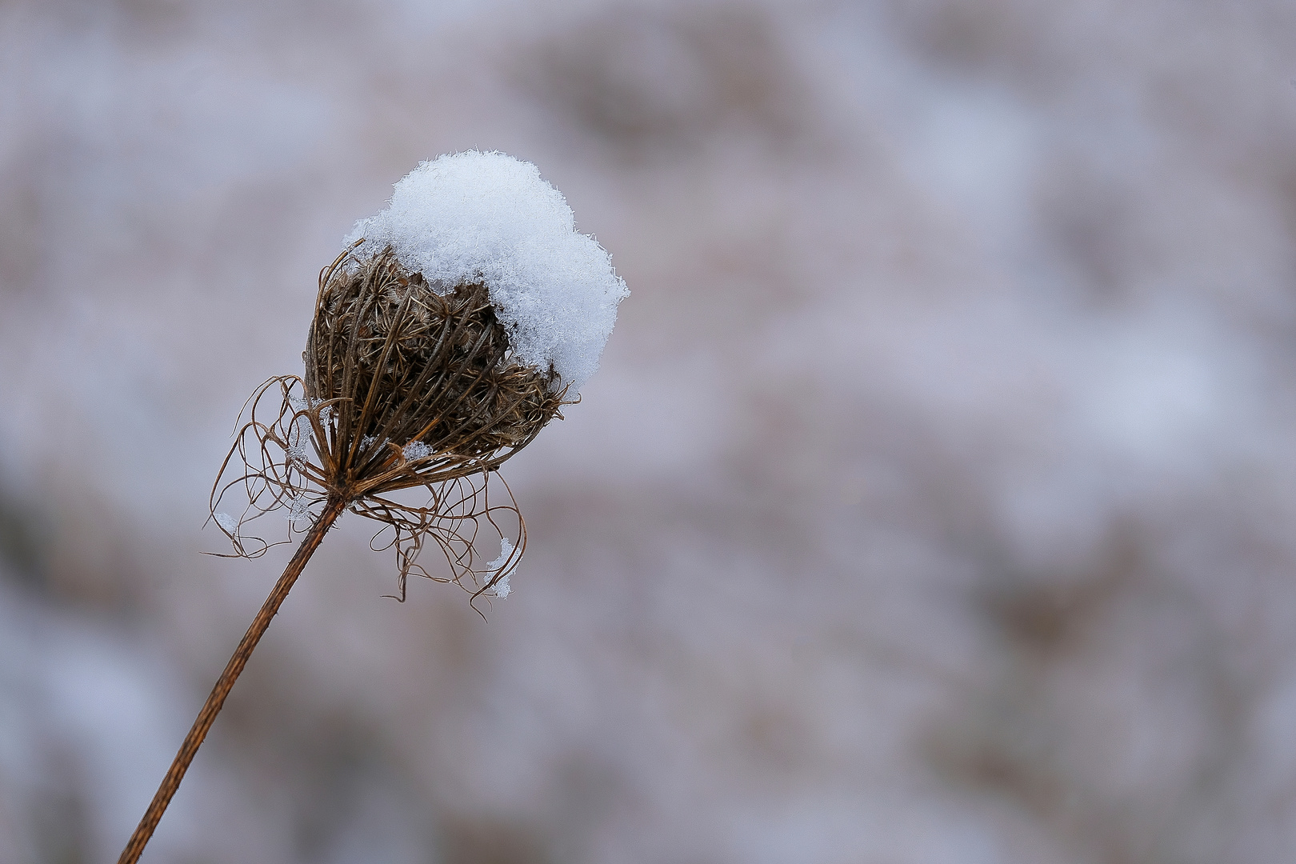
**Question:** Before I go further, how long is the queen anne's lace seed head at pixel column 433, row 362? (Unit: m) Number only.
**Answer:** 0.05

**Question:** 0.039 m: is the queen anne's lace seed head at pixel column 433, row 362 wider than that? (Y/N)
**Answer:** N.

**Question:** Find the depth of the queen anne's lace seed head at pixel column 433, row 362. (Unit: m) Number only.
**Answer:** 0.09

